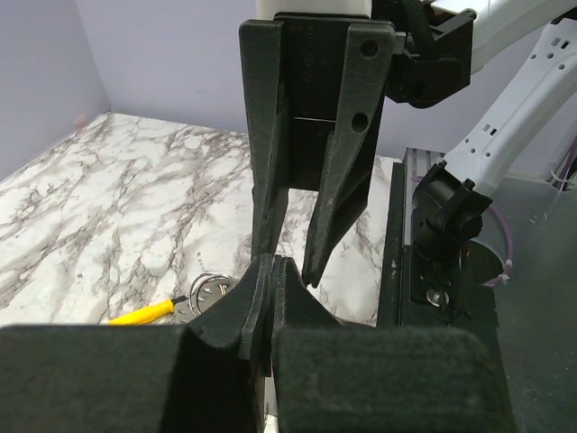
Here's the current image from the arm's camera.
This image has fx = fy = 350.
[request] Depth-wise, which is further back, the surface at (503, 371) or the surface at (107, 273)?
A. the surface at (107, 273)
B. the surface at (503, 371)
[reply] A
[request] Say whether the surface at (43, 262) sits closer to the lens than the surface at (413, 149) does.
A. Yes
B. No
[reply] A
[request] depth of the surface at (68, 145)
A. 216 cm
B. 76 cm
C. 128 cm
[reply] B
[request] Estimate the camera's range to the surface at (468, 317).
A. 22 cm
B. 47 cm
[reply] B
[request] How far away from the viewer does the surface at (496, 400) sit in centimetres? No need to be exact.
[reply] 3 cm.
